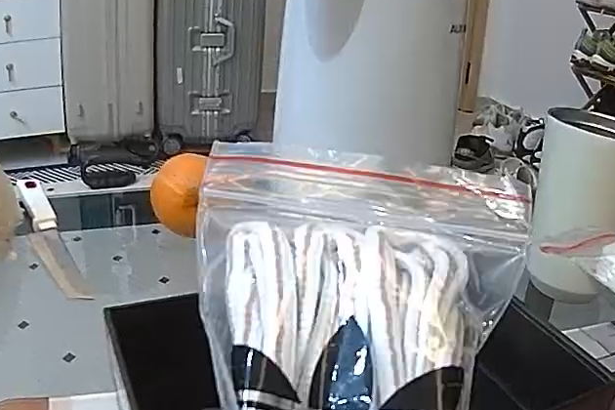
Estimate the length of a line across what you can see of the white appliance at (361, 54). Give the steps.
Real size ~ 13.1 cm
Edges: (281, 45), (462, 66)
Size in pixels = sqrt((462 - 281)**2 + (66 - 45)**2) = 182 px
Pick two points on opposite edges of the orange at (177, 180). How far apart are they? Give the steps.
Real size ~ 5.8 cm
Edges: (169, 228), (182, 153)
Size in pixels = sqrt((182 - 169)**2 + (228 - 153)**2) = 76 px
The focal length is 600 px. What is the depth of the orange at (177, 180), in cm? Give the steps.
Distance from the camera = focal length * real size / size in pixels = 600 * 5.8 / 76 = 45.8 cm
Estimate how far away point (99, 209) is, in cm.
49.2
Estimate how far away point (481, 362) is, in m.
0.300
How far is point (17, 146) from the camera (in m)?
1.785
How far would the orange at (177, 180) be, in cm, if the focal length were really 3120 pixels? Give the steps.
Distance from the camera = focal length * real size / size in pixels = 3120 * 5.8 / 76 = 238.1 cm
